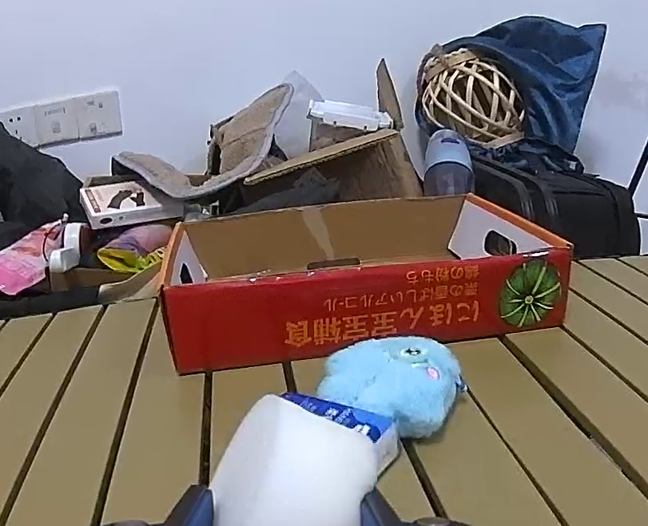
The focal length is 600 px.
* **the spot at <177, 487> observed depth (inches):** 12.3
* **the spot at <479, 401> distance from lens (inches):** 15.3
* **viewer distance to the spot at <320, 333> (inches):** 17.8
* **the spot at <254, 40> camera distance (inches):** 43.9
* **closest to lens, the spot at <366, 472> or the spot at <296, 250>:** spot at <366, 472>
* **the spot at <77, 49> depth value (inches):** 41.8
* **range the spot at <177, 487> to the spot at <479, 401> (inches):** 8.1
